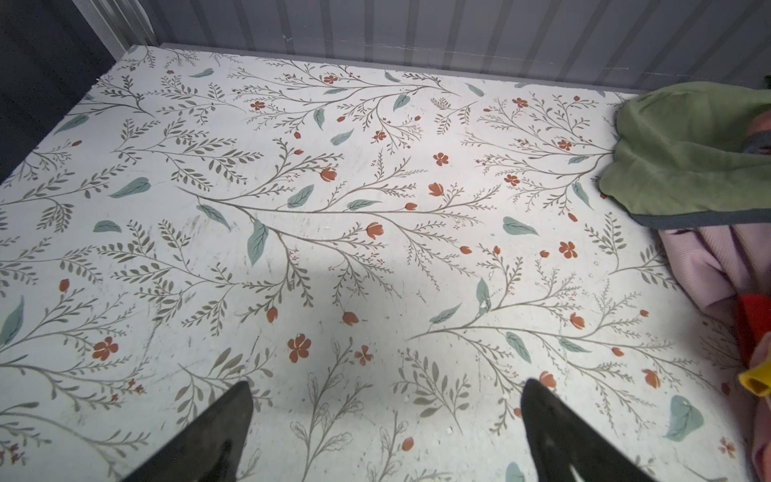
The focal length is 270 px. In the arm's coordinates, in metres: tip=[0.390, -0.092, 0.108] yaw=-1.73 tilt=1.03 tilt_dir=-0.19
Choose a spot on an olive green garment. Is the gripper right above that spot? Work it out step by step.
Olive green garment: pixel (681, 169)
Where the gripper would land: (375, 409)
Error right in the image ≈ 0.276 m
Error up in the image ≈ 0.173 m
Image right, in the arm's axes = (cos(yaw), sin(yaw)) = (cos(-1.73), sin(-1.73)) = (-0.159, -0.987)
Image up, in the arm's axes = (-sin(yaw), cos(yaw)) = (0.987, -0.159)
Move = error right × image right + error up × image up = 0.276 × (-0.159, -0.987) + 0.173 × (0.987, -0.159) = (0.127, -0.300) m
New position = tip + move = (0.390, -0.092) + (0.127, -0.300) = (0.517, -0.392) m
Distance to move = √(0.127² + (-0.300)²) = 0.326 m
Lined up (within 0.02 m)? 0.326 ≥ 0.02, so no
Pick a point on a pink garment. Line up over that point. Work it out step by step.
Pink garment: pixel (702, 248)
Where the gripper would land: (375, 409)
Error right in the image ≈ 0.270 m
Error up in the image ≈ 0.104 m
Image right, in the arm's axes = (cos(yaw), sin(yaw)) = (cos(-1.73), sin(-1.73)) = (-0.159, -0.987)
Image up, in the arm's axes = (-sin(yaw), cos(yaw)) = (0.987, -0.159)
Move = error right × image right + error up × image up = 0.270 × (-0.159, -0.987) + 0.104 × (0.987, -0.159) = (0.060, -0.283) m
New position = tip + move = (0.390, -0.092) + (0.060, -0.283) = (0.450, -0.375) m
Distance to move = √(0.060² + (-0.283)²) = 0.289 m
Lined up already (within 0.02 m)? 0.289 ≥ 0.02, so no
